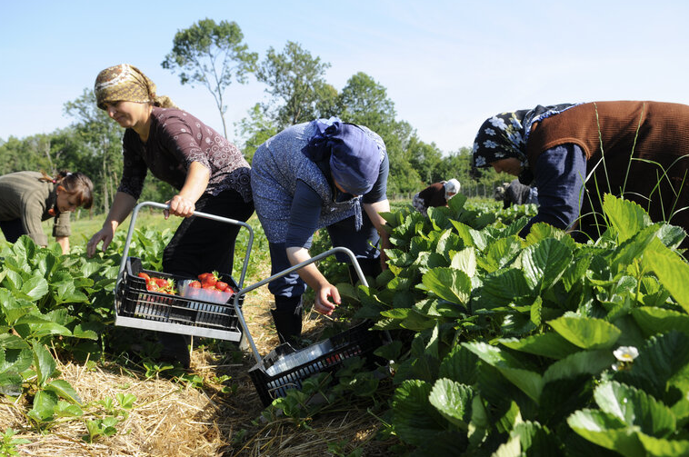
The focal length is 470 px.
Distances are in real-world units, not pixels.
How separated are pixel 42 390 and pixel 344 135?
2084 mm

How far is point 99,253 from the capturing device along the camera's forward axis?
443 cm

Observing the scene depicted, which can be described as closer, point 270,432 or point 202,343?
point 270,432

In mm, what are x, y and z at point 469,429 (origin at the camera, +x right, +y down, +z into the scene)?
(210, 338, 796)

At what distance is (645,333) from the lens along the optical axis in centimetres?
83

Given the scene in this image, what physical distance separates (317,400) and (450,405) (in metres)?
1.64

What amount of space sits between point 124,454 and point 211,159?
77.5 inches

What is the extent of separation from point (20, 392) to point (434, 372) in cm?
235

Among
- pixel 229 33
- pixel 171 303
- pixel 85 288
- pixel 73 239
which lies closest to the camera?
pixel 171 303

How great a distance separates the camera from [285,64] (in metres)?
53.5

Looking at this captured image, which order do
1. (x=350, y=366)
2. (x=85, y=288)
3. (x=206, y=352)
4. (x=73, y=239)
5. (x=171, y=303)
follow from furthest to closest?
(x=73, y=239), (x=206, y=352), (x=85, y=288), (x=171, y=303), (x=350, y=366)

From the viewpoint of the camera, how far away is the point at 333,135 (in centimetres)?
267

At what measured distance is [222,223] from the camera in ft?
11.8

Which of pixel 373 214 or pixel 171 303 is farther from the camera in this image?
pixel 373 214

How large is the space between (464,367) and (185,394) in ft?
8.54

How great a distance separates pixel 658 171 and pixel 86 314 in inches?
151

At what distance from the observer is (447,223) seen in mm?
2756

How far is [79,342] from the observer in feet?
10.5

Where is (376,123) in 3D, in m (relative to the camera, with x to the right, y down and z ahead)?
(4.19, -13.68, 61.28)

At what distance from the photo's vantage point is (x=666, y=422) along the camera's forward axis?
611mm

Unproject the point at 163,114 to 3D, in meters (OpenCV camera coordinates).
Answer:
(-1.26, -0.79, 3.27)

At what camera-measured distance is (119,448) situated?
2.41m

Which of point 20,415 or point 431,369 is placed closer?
point 431,369
